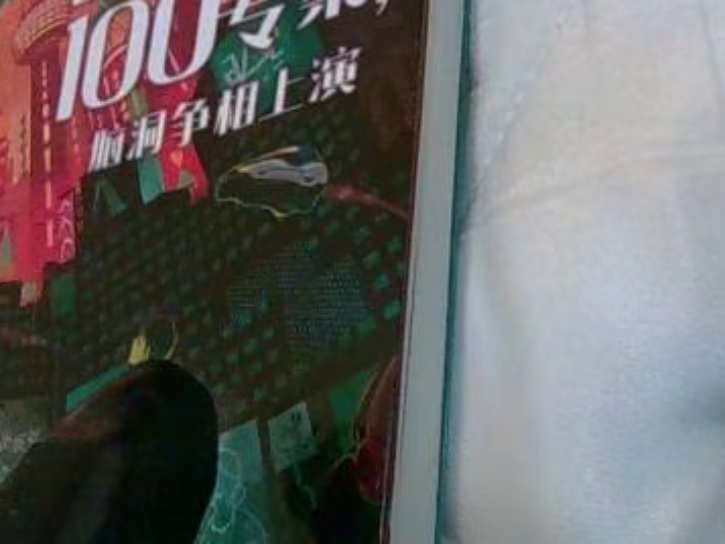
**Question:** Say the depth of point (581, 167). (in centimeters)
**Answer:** 11.6cm.

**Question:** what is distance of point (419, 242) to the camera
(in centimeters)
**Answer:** 11.8cm.

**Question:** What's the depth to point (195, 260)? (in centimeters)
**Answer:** 13.8cm.

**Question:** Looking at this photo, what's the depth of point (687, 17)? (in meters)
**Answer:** 0.116m.

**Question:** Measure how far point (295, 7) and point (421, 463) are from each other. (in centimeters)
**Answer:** 8.3cm.

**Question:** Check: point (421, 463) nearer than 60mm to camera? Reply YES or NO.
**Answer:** NO.

